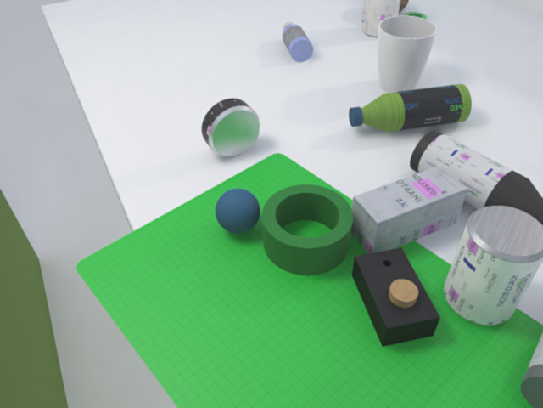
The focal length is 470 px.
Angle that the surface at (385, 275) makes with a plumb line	90°
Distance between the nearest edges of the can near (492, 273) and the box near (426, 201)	0.06m
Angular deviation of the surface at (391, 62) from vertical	8°
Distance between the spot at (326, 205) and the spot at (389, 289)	0.14m
